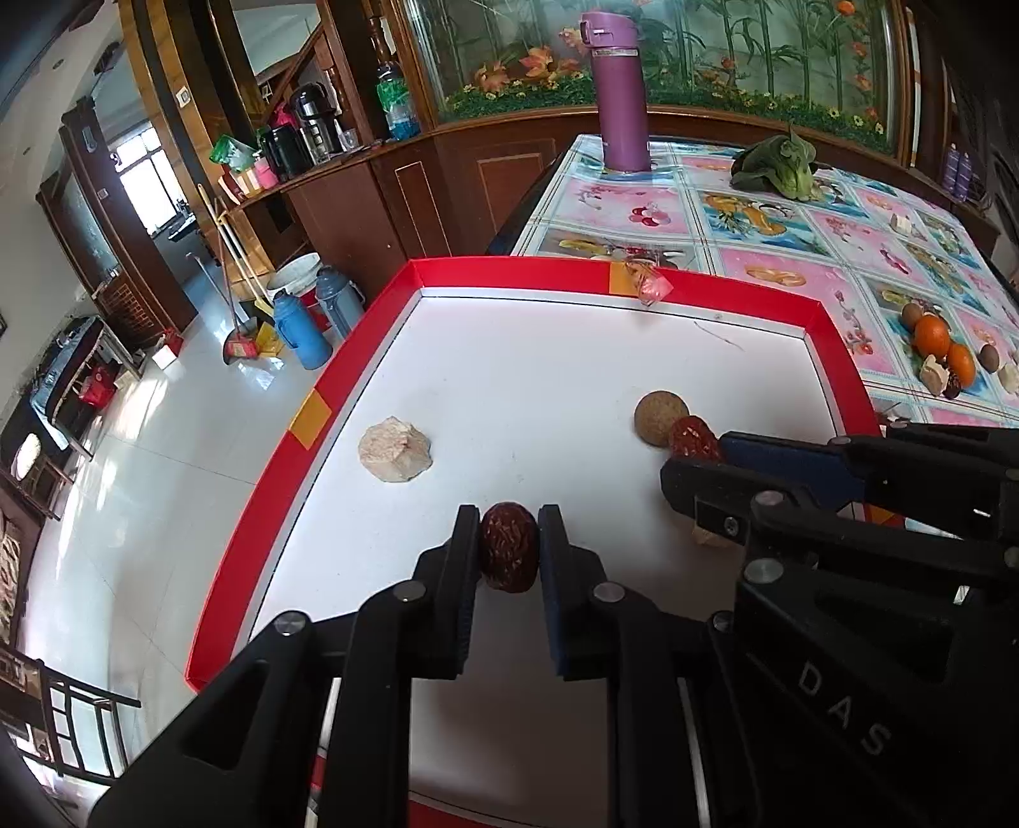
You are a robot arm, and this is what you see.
Question: If the round brown fruit at pixel (660, 409) had been mistakenly moved to exactly where the wrinkled red date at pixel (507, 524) is, which way would it need to go back in the image, left or right?
A) left
B) right
Answer: B)

Question: Which of the round brown fruit at pixel (660, 409) or the wrinkled red date could be slid left, as the camera sees it, without getting any closer to the other?
A) the round brown fruit
B) the wrinkled red date
Answer: B)

Question: Tap the pale fruit chunk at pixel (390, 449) on its left side, camera view. Does the pale fruit chunk end up closer or farther, relative to the purple bottle at pixel (631, 148)?
A) closer
B) farther
Answer: A)

Question: Assuming the purple bottle at pixel (631, 148) and the round brown fruit at pixel (660, 409) were identical in real size, which would cover fewer pixels, the purple bottle at pixel (631, 148) or the round brown fruit at pixel (660, 409)?
A) the round brown fruit
B) the purple bottle
Answer: B)

Question: If a portrait-mode effect kept the foreground crisp and blurred the background, which of the purple bottle at pixel (631, 148) or the wrinkled red date would end up sharper?
A) the purple bottle
B) the wrinkled red date
Answer: B)

Question: If y grows downward from the top of the photo, does the wrinkled red date have a bigger y than the purple bottle at pixel (631, 148)?
A) yes
B) no
Answer: A)

